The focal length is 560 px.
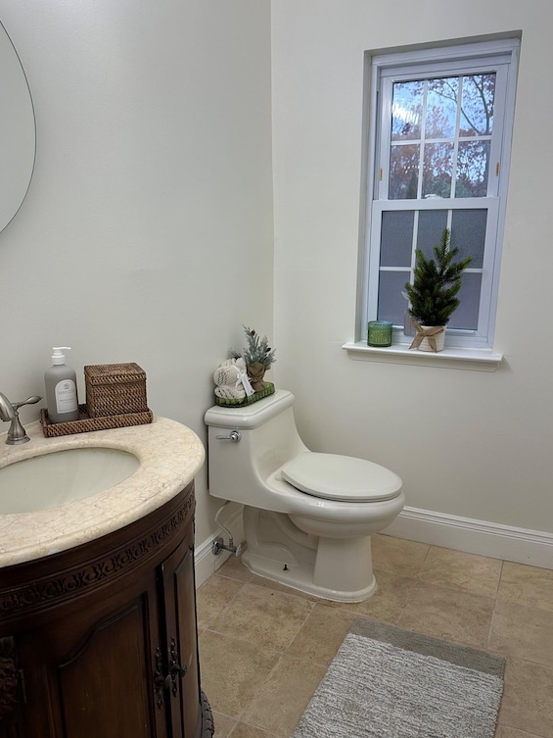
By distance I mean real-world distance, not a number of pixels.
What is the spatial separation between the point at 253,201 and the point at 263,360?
686mm

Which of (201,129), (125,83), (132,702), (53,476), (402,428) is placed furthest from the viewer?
(402,428)

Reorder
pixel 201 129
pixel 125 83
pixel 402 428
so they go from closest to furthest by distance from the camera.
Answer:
pixel 125 83
pixel 201 129
pixel 402 428

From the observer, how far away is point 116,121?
1632 millimetres

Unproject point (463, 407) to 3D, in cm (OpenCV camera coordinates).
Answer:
(80, 16, 239)

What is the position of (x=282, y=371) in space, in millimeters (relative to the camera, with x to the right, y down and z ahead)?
(29, 14, 2740)

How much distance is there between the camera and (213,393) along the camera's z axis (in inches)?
88.3

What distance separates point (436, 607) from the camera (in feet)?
6.95

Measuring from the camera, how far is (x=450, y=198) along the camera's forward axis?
235cm

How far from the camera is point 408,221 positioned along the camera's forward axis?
96.4 inches

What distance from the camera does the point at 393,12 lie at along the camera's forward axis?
7.28 ft

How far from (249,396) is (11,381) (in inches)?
39.9

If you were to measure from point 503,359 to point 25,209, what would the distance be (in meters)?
1.82

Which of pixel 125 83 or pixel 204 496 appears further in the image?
pixel 204 496

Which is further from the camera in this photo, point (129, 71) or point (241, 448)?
point (241, 448)

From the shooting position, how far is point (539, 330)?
2207 millimetres

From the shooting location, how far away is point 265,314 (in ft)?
8.57

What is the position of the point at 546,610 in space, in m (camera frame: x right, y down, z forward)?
(1.01, 0.90, 2.10)

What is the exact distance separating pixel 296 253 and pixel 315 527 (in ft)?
4.04

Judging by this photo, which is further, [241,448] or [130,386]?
[241,448]

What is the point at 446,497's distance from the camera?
250 centimetres

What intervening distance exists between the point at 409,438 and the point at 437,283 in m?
0.70

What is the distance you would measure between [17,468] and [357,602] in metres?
1.43
